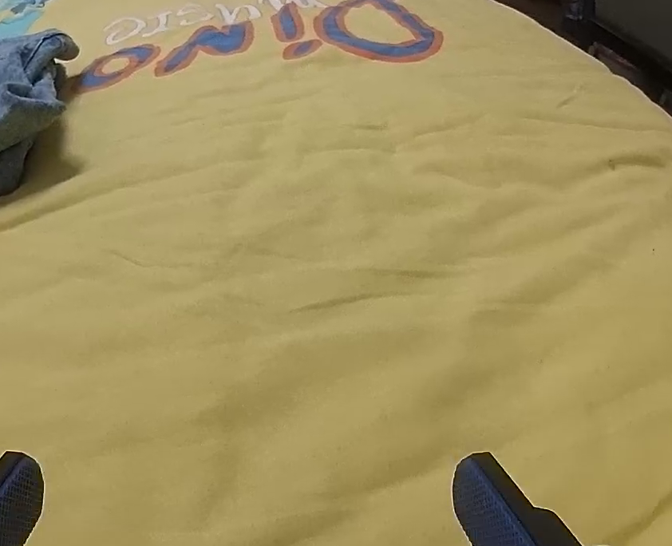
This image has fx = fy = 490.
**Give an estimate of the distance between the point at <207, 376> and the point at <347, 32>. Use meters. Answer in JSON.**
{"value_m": 0.391}

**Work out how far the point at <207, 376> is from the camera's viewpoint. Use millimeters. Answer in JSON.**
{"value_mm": 189}

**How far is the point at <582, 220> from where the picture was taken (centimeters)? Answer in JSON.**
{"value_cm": 25.7}

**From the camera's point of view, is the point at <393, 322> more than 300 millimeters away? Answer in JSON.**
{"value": false}

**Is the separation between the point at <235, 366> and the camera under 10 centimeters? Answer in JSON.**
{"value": false}

